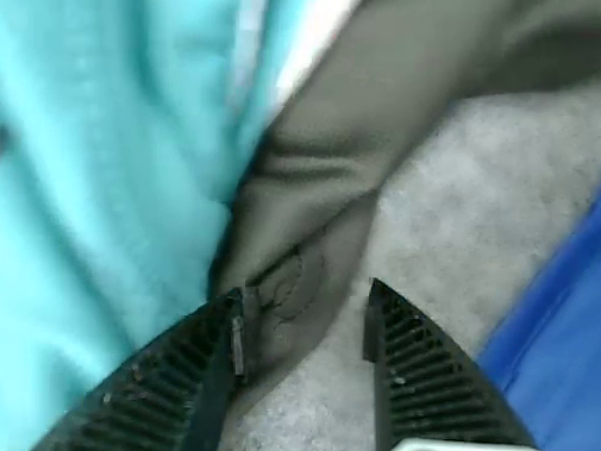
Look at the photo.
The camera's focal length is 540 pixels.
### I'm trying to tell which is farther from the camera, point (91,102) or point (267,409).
point (267,409)

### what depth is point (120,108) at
That's 3.2 inches.

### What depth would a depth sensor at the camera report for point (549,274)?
Maybe 5.5 inches.

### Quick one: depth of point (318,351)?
Somewhere near 5.9 inches.

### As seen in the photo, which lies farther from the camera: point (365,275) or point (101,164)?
Looks like point (365,275).

